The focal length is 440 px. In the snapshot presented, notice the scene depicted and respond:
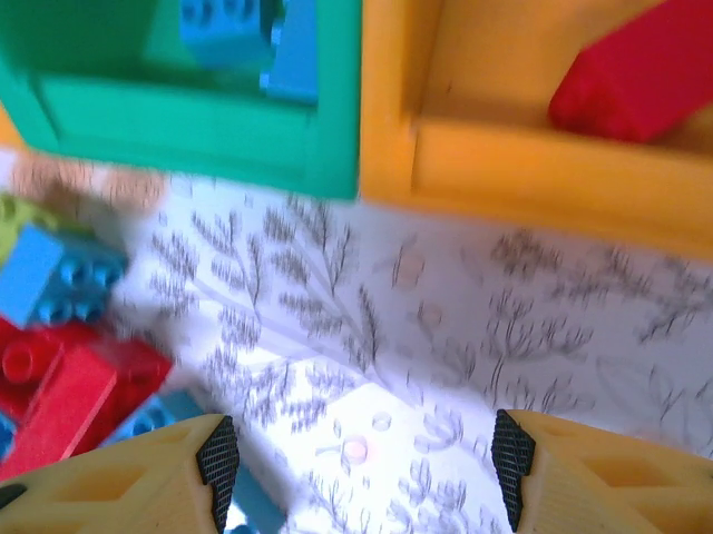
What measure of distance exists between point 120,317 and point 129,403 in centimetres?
3.8

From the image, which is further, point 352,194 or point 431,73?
point 431,73

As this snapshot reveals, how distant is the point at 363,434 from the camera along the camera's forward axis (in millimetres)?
155

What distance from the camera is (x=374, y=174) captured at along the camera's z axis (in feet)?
0.401

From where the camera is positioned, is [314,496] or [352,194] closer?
[352,194]

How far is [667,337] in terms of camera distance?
0.143 m

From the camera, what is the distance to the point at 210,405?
16.6cm

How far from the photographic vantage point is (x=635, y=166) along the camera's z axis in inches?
4.24

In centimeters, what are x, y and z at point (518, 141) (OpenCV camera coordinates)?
(4.1, -3.2, 11.1)

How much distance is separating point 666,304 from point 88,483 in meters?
0.166

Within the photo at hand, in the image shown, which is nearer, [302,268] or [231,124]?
[231,124]

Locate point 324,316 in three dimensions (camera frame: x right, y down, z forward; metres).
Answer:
(-0.013, 0.019, 0.162)

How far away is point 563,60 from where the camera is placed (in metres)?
0.155

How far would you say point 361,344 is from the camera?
159 mm

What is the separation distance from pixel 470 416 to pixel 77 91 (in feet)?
0.551

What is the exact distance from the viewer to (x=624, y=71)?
121mm

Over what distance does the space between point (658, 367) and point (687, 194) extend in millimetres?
65
